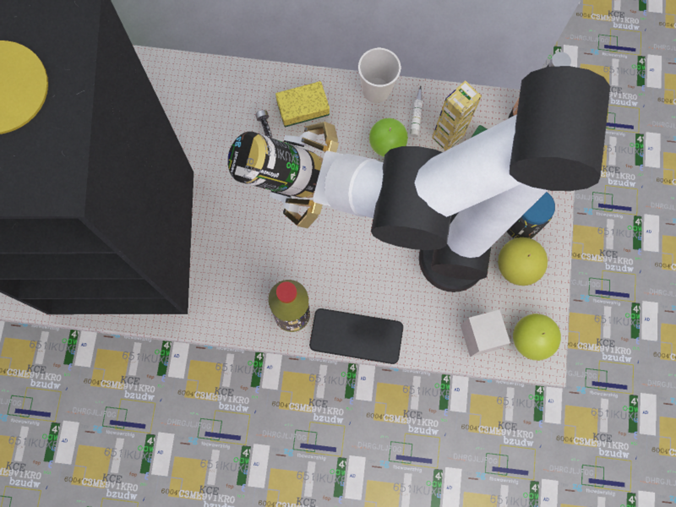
Q: Need depth of the phone at pixel 357,335 from the camera.
A: 1.30 m
Q: Depth order question: does the jar at pixel 274,165 come after the point at 17,491 going away from the camera? (yes/no)
A: No
Q: How far from the camera would you say the point at 331,366 is?
A: 2.10 m
Q: Report the depth value at the point at 156,305.
A: 1.31 m
